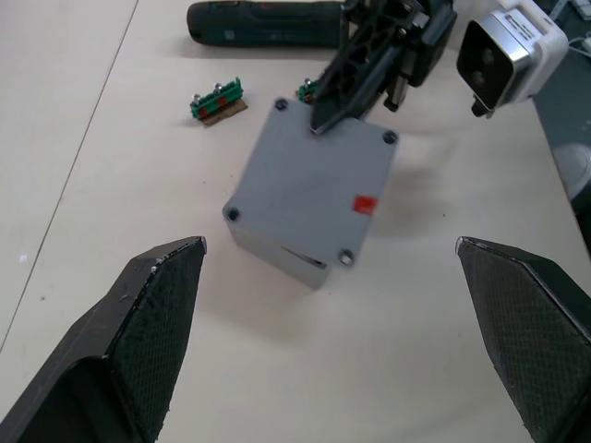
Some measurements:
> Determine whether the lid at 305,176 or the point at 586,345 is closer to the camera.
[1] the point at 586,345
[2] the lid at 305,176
1
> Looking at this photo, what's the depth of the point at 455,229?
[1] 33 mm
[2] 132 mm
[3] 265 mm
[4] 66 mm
3
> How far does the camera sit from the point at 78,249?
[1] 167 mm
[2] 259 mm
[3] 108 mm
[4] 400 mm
2
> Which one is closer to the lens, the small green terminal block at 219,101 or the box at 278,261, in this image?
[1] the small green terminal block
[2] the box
2
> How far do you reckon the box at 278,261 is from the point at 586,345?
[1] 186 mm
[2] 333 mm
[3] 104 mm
1
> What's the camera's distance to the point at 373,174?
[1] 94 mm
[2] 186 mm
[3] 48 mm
2
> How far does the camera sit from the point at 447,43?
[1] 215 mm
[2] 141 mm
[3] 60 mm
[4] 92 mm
1
